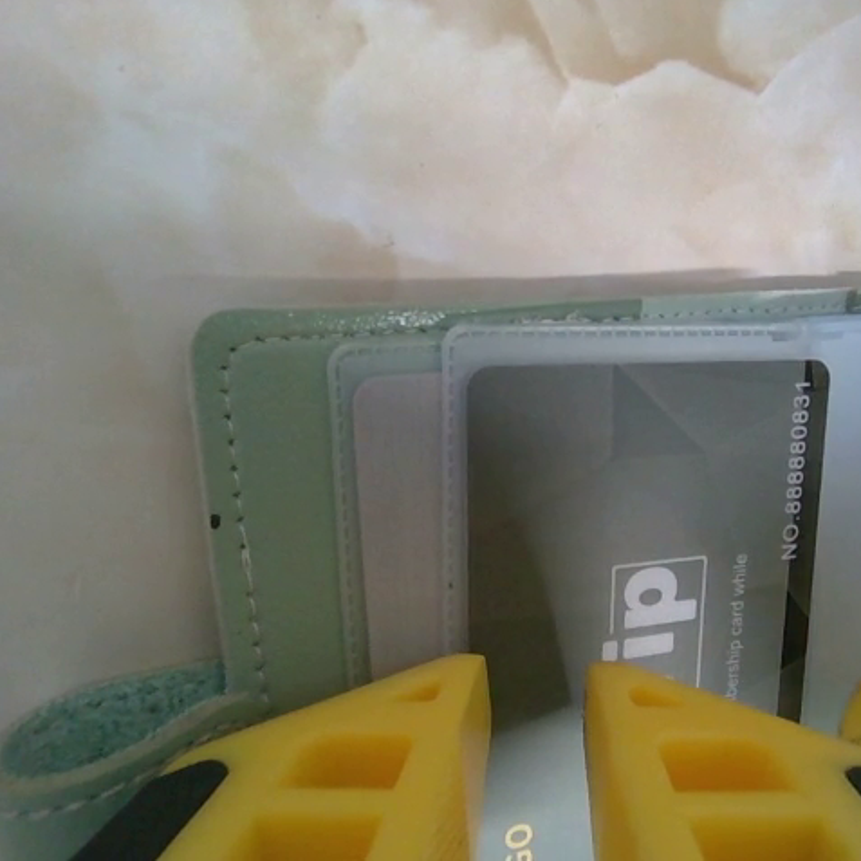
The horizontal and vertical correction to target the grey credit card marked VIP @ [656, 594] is 1.8 cm to the right and 0.5 cm up.
